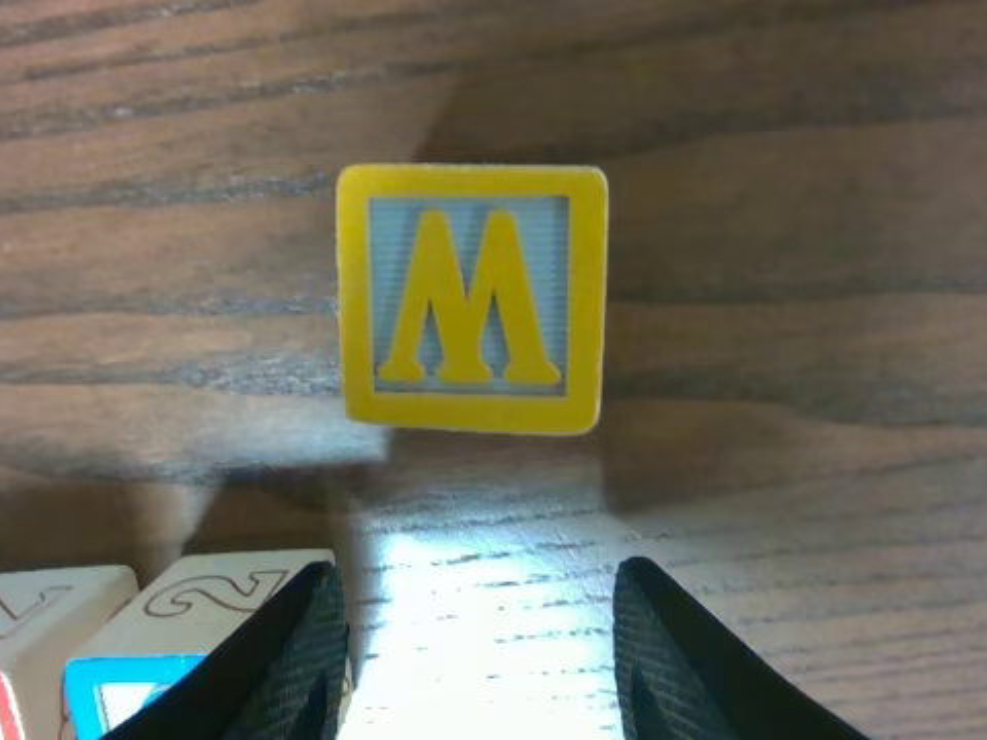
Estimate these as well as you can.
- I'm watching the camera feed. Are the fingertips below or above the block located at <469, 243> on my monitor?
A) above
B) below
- B)
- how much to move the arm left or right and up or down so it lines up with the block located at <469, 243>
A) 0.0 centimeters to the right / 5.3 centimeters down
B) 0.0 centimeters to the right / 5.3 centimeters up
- B)
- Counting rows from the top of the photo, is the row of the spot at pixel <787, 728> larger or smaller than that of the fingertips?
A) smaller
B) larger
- B)
